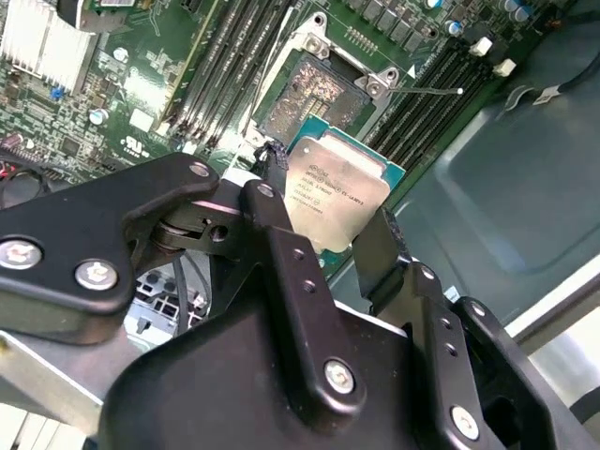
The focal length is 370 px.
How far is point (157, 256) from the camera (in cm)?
10.0
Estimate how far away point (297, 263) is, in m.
0.09
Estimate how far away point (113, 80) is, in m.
0.24
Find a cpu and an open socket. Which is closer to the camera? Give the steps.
Cpu: pixel (337, 187), depth ≈ 15.0 cm
Open socket: pixel (314, 94), depth ≈ 24.0 cm
Comparison: 15.0 < 24.0
Closer: cpu
